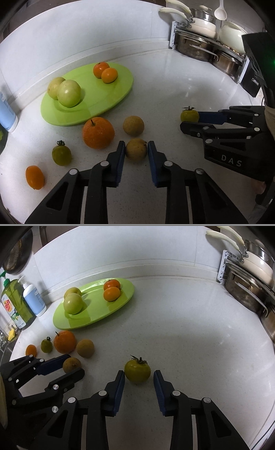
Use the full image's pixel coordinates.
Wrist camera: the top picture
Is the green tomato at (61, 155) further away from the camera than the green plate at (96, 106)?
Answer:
No
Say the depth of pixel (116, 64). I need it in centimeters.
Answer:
25.6 centimeters
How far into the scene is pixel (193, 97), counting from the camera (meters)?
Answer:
0.203 meters
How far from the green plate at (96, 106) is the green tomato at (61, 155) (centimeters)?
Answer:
9.2 centimeters
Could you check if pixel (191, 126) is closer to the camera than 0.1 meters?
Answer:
No
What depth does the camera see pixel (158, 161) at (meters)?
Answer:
0.082 meters
